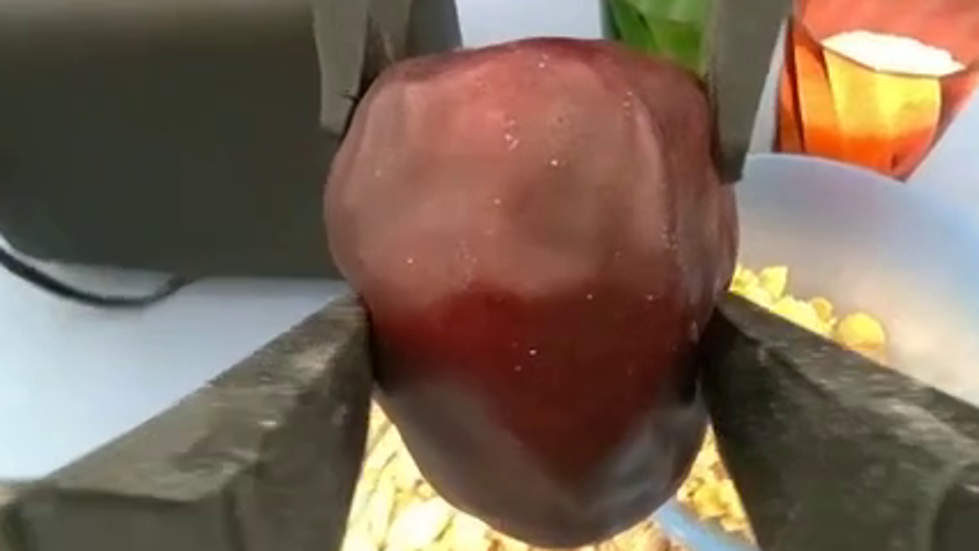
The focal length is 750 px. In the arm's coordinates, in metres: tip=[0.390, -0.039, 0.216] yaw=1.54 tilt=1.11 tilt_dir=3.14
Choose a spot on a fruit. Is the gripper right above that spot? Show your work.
Fruit: pixel (533, 204)
Spot straight below the gripper: (549, 330)
Offset right in the image ≈ -0.002 m
Offset up in the image ≈ -0.005 m, after correcting for the viewing angle (in raw pixels, the point is above the landing spot)
Image right, in the arm's axes = (cos(yaw), sin(yaw)) = (cos(1.54), sin(1.54)) = (0.031, 1.000)
Image up, in the arm's axes = (-sin(yaw), cos(yaw)) = (-1.000, 0.031)
Move = offset right · image right + offset up · image up = -0.002 · (0.031, 1.000) + (-0.005) · (-1.000, 0.031) = (0.005, -0.002) m
Goal = tip + move = (0.390, -0.039) + (0.005, -0.002) = (0.395, -0.041) m
Distance to move = √(0.005² + (-0.002)²) = 0.005 m
Lined up (within 0.02 m)? 0.005 < 0.02, so yes
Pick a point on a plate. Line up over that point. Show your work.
Plate: pixel (881, 247)
Spot straight below the gripper: (549, 330)
Offset right in the image ≈ 0.147 m
Offset up in the image ≈ 0.136 m
Image right, in the arm's axes = (cos(yaw), sin(yaw)) = (cos(1.54), sin(1.54)) = (0.031, 1.000)
Image up, in the arm's axes = (-sin(yaw), cos(yaw)) = (-1.000, 0.031)
Move = offset right · image right + offset up · image up = 0.147 · (0.031, 1.000) + 0.136 · (-1.000, 0.031) = (-0.131, 0.151) m
Goal = tip + move = (0.390, -0.039) + (-0.131, 0.151) = (0.259, 0.112) m
Distance to move = √((-0.131)² + 0.151²) = 0.200 m
Lined up to begin with (within 0.02 m)? 0.200 ≥ 0.02, so no
